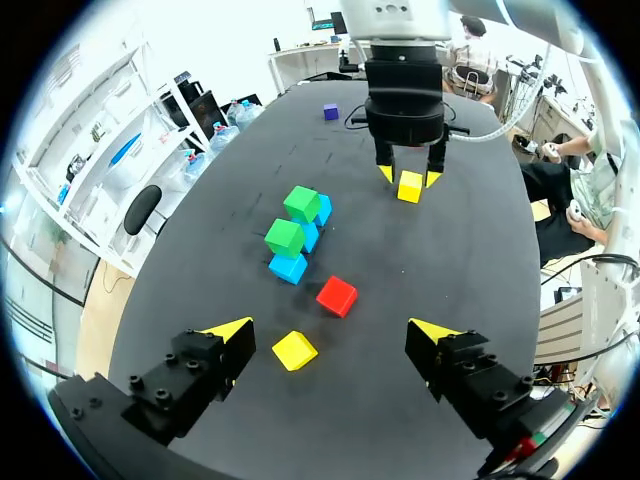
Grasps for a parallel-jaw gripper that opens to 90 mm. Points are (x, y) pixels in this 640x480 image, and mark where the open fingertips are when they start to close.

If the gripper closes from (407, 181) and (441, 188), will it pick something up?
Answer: No

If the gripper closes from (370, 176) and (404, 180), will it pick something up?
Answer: No

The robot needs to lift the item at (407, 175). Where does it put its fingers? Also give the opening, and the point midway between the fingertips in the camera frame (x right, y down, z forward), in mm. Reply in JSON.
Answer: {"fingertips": [[392, 187], [426, 195]], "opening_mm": 51, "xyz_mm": [115, -77, 280]}

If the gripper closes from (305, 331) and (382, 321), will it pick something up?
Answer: No

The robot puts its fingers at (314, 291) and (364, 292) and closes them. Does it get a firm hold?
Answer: Yes

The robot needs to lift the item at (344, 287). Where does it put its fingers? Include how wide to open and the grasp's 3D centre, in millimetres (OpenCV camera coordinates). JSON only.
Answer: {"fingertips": [[318, 288], [359, 311]], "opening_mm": 53, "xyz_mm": [10, 60, 224]}

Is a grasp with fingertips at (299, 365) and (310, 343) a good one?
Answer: No

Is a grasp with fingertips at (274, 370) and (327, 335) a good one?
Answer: Yes

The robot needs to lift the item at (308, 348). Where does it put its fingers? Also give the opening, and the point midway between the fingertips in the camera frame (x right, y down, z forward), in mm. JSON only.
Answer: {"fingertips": [[280, 365], [317, 336]], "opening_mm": 53, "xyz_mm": [-33, 114, 202]}

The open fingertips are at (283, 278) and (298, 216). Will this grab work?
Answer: No

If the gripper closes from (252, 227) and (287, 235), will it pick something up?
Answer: No

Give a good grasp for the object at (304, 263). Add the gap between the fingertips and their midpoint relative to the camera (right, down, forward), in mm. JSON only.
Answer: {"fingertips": [[268, 249], [308, 260]], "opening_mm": 55, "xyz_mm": [-48, 11, 238]}

